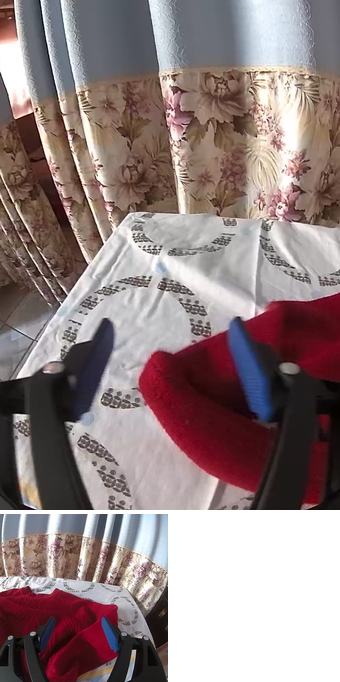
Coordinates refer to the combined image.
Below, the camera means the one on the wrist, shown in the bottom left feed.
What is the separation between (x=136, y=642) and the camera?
0.067 m

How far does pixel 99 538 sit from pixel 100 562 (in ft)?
0.505

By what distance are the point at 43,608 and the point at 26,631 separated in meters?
0.089

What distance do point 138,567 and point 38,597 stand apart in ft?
1.867

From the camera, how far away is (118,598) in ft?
1.258

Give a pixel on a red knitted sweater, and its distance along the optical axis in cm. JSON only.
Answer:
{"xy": [23, 607], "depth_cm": 20.2}

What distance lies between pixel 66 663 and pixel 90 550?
51.2cm

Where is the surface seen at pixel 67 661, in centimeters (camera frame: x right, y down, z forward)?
(-3.0, 13.1, 13.2)

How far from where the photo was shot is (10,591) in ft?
0.867

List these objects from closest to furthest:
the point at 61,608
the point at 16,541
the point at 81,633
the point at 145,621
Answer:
1. the point at 81,633
2. the point at 61,608
3. the point at 145,621
4. the point at 16,541

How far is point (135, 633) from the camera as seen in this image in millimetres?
254

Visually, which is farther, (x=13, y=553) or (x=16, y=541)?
(x=13, y=553)

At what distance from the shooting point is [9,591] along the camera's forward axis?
0.260m

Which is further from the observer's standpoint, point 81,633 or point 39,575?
point 39,575

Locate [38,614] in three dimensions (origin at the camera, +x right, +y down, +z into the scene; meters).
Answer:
(-0.128, 0.048, 0.205)

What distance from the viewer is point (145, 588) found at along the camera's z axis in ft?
1.558

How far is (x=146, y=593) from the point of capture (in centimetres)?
47.5

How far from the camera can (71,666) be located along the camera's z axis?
130 mm
